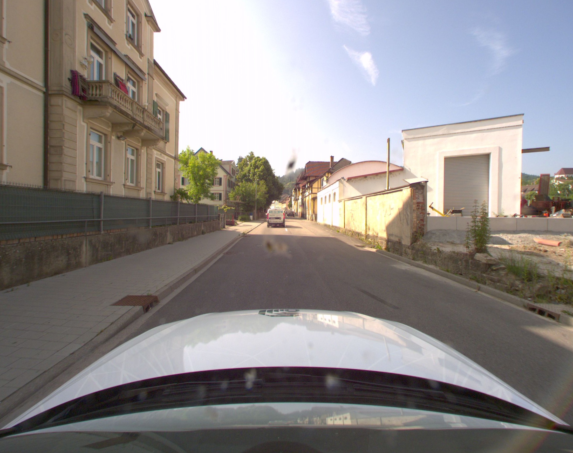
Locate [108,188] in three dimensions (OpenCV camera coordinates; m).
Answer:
(-7.91, -1.67, 10.73)

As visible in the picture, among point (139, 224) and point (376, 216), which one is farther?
point (376, 216)

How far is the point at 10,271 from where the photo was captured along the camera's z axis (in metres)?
4.23

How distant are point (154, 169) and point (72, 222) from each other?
11071 millimetres

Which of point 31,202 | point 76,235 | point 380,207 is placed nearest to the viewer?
point 31,202

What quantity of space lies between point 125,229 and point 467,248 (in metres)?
9.81

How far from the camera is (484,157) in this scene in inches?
629

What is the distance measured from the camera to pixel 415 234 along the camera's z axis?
8916 mm

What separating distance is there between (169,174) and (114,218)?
11.6 metres

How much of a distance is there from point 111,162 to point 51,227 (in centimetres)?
693

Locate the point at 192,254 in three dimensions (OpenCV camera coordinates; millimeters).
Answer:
(-3142, 919, 8260)

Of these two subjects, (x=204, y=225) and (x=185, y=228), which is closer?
(x=185, y=228)

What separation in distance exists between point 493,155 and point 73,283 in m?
20.3

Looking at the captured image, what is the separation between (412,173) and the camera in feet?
57.2

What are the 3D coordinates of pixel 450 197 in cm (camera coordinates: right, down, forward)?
(1064, -189, 1691)

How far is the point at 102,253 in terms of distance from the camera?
21.3 feet

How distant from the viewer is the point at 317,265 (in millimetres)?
7425

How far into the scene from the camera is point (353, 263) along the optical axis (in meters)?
8.05

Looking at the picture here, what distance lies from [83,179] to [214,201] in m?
43.9

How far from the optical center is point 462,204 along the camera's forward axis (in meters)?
16.6

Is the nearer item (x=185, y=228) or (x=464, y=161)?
(x=185, y=228)

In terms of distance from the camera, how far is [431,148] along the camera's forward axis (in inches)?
663

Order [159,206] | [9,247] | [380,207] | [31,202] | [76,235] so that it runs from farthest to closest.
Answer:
[380,207] → [159,206] → [76,235] → [31,202] → [9,247]
